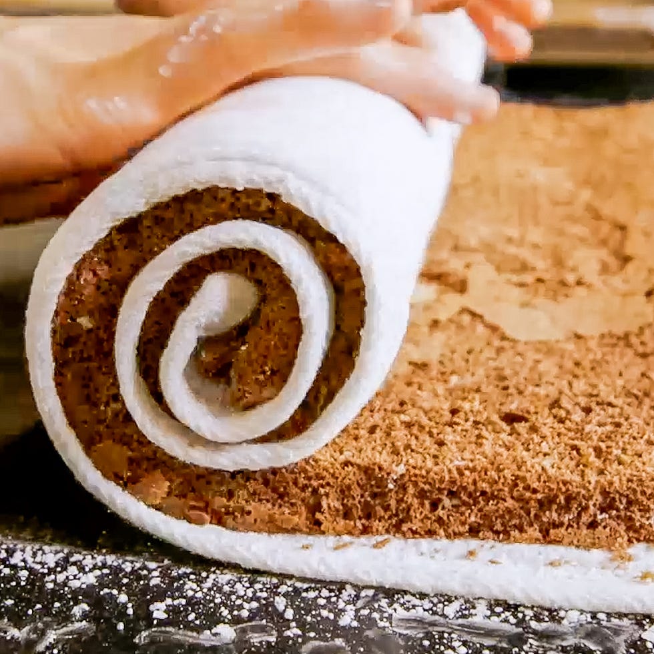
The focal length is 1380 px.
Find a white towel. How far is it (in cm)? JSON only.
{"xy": [313, 177], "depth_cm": 40.0}
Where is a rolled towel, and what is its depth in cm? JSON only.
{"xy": [238, 293], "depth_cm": 41.6}
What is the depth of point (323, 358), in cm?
41.9
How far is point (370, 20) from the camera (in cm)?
42.1
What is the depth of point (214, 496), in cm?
44.7
